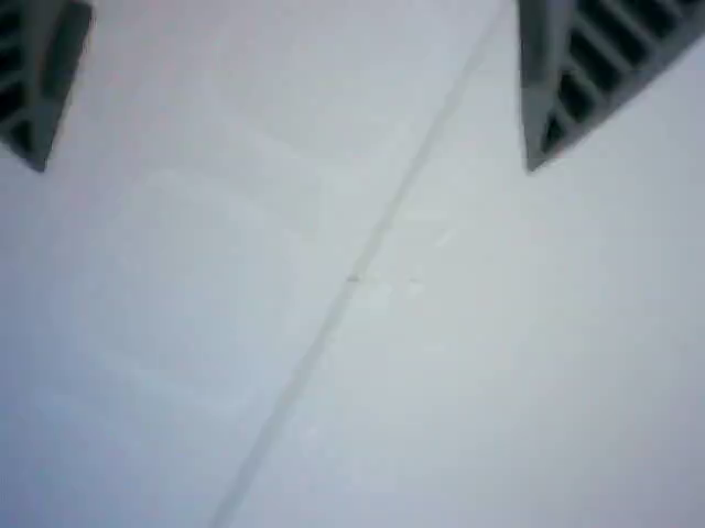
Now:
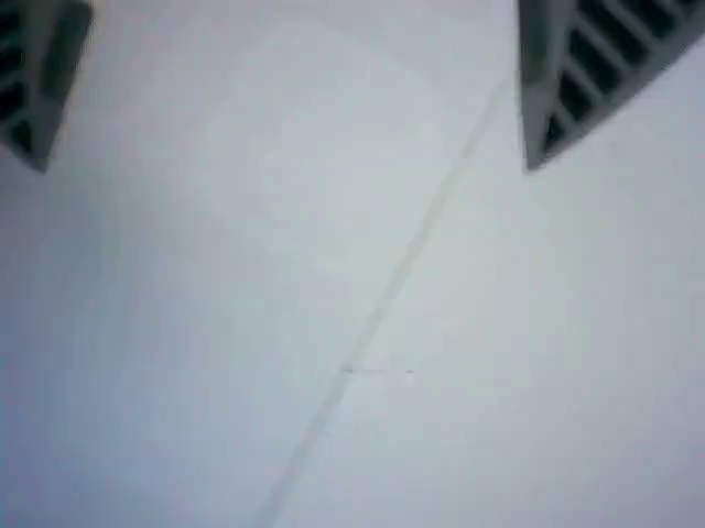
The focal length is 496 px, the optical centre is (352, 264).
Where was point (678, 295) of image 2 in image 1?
[669, 340]
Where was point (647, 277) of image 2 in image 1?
[638, 322]
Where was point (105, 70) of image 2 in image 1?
[116, 122]
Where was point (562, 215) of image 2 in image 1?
[553, 261]
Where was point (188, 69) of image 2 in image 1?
[196, 122]
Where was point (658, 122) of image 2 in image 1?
[643, 173]
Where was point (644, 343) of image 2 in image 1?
[638, 388]
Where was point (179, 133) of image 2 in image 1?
[185, 181]
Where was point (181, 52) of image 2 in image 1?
[189, 106]
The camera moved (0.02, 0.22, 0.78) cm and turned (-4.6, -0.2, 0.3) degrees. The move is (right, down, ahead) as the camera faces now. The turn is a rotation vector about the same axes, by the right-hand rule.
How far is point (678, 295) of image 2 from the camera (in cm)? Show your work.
Match in image 1: (669, 340)
Lens distortion: small
Corrected for the turn = (669, 340) rotated by (4.6, 0.2, -0.3) degrees = (669, 298)
Disparity in x = 669 − 678 = -9 px, too small to triangulate
Estimated depth ≈ 27.2 cm
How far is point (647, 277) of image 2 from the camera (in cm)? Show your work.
Match in image 1: (638, 322)
Lens distortion: small
Corrected for the turn = (638, 322) rotated by (4.6, 0.2, -0.3) degrees = (639, 281)
Disparity in x = 639 − 647 = -8 px, too small to triangulate
Estimated depth ≈ 27.3 cm
